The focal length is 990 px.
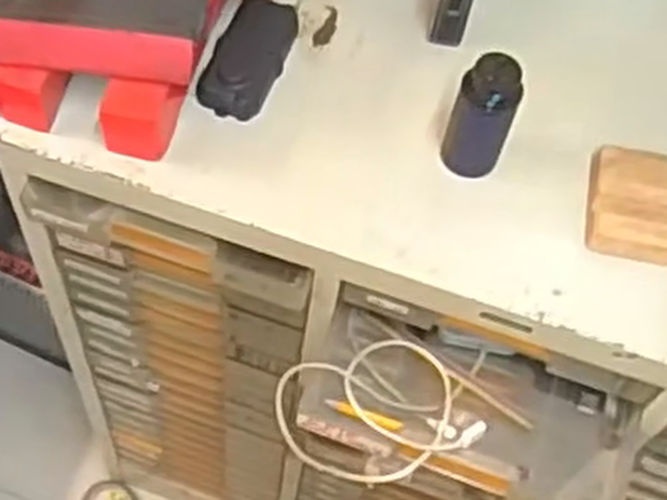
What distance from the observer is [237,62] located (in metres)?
0.756

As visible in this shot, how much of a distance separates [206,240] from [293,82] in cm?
14.0

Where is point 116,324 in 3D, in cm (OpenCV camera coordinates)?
(-21.4, 7.4, 95.9)

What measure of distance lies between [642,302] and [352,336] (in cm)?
21.7

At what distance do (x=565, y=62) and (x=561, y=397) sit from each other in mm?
260

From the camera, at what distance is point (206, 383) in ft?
3.334

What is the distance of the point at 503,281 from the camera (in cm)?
69.5

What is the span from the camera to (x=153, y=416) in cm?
116.2

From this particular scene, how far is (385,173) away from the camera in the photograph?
72.9 cm

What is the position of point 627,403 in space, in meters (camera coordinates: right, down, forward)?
(0.216, 0.113, 0.756)

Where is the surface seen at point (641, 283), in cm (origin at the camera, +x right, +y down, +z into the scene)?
(20.9, 2.3, 70.2)

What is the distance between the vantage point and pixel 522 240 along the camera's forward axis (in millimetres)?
718

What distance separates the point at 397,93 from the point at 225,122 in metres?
0.136

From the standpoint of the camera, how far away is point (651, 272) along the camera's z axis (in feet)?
2.310

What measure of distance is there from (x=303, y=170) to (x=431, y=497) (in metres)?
0.477

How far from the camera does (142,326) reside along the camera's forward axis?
93.9 cm

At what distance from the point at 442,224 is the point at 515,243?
52mm

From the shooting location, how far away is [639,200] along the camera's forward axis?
71.5 centimetres
